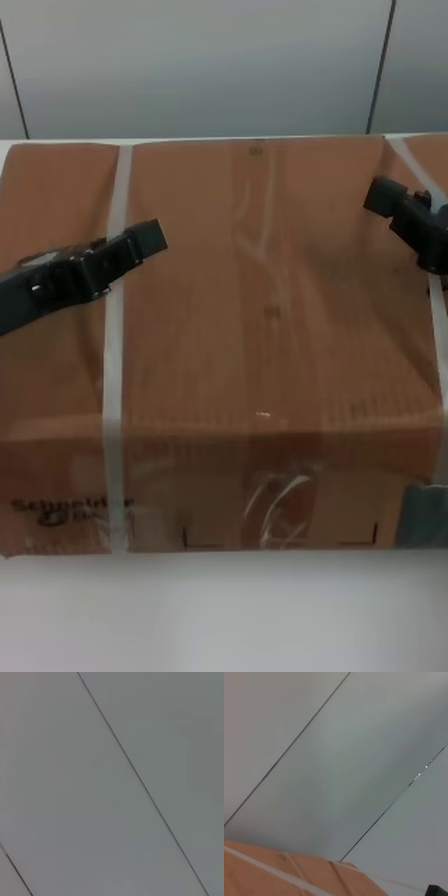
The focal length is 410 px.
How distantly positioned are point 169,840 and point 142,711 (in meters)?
0.226

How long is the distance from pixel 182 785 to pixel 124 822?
0.135 metres

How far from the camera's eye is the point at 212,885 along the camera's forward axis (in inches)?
28.08

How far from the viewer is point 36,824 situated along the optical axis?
2.826ft

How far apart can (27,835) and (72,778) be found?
196 mm

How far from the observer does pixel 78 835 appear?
818 millimetres

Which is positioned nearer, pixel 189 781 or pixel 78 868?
pixel 189 781

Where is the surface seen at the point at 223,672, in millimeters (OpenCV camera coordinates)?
(167, -168, 640)

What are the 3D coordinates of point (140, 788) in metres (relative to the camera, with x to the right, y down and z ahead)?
(0.049, 0.008, 0.720)

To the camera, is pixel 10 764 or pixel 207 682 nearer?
pixel 207 682

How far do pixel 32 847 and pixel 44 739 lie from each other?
256 millimetres

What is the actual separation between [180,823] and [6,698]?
39.7 cm

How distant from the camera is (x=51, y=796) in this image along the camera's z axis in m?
0.813

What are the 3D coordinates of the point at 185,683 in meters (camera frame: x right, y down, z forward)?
(0.115, -0.158, 0.663)

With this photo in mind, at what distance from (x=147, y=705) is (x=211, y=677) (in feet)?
0.355

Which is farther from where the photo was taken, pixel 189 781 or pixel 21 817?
pixel 21 817

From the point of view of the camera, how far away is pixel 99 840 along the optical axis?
798 mm

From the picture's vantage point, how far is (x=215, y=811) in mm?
672

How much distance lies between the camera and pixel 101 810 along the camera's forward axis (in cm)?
77.1

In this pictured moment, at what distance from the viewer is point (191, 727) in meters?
0.672

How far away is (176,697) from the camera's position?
26.46 inches
